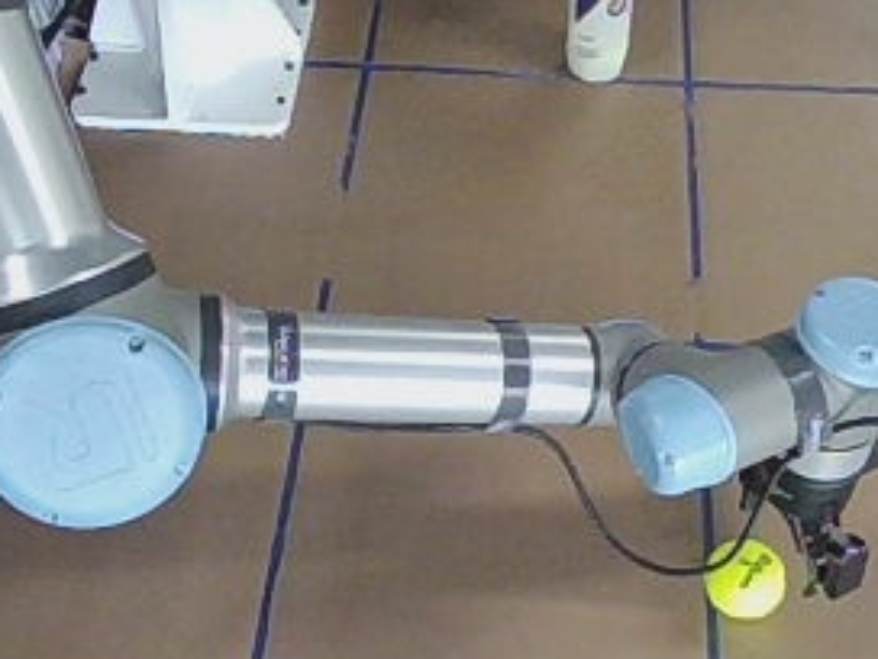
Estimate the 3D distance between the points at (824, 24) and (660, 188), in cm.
37.5
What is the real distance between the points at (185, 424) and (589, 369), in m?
0.330
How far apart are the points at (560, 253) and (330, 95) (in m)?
0.368
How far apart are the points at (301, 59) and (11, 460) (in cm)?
96.3
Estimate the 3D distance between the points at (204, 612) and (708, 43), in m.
0.937
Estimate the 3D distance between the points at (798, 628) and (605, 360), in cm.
36.3
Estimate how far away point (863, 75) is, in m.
1.478
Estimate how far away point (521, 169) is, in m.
1.383
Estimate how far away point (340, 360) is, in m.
0.802
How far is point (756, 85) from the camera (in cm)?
146.7
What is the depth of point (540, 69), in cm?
148.6
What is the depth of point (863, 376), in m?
0.757
